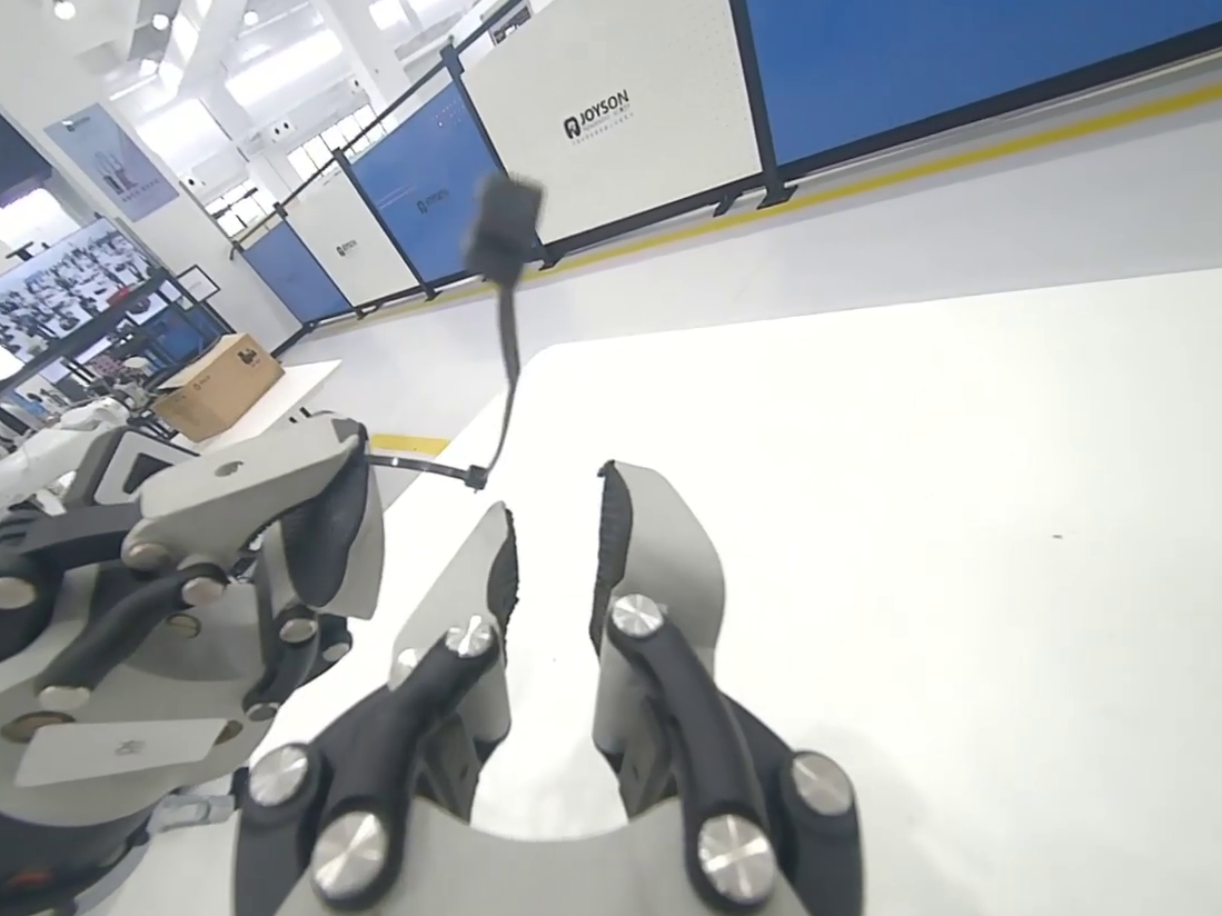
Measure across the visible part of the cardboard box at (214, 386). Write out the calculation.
Real size ≈ 35.5 cm
Opposite edges: (174, 427), (257, 344)
Apparent size = √((257 - 174)² + (427 - 344)²) = 117 px
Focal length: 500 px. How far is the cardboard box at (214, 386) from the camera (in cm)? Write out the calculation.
Depth = focal length × real size / apparent size = 500 × 35.5 / 117 = 151.7 cm
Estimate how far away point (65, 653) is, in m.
0.104
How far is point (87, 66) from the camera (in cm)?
368.1
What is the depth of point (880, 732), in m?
0.231
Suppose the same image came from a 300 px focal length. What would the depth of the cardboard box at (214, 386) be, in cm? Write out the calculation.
Depth = focal length × real size / apparent size = 300 × 35.5 / 117 = 91.0 cm
